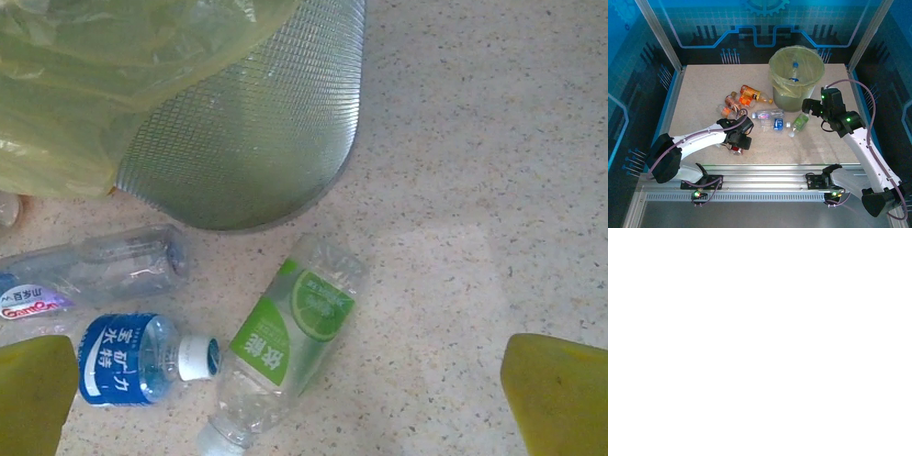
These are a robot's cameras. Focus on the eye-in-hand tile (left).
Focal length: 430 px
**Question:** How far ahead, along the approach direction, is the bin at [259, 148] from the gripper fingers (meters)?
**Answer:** 0.143

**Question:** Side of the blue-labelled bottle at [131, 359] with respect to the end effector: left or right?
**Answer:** left

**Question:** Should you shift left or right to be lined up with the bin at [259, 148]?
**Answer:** left

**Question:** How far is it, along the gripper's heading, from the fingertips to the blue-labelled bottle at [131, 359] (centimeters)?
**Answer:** 13.8

